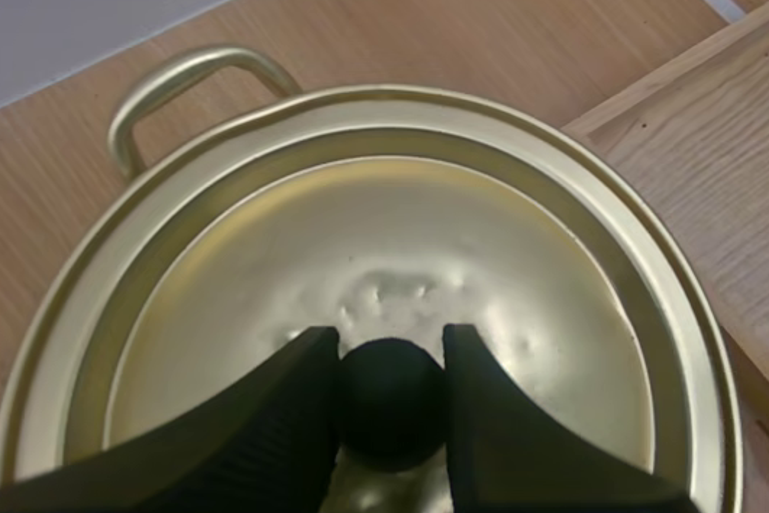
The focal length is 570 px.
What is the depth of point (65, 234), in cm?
22.0
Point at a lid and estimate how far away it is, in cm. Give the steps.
Position in the image: (388, 209)
Edge pixels: (61, 273), (717, 332)
Apparent size = sqrt((717 - 61)^2 + (332 - 273)^2) = 659 px
True size ≈ 16.5 cm
Distance = focal length * true size / apparent size = 570 * 16.5 / 659 = 14.3 cm
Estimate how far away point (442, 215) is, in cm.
15.3
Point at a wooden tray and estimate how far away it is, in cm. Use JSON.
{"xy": [762, 144], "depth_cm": 24.4}
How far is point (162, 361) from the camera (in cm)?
13.7
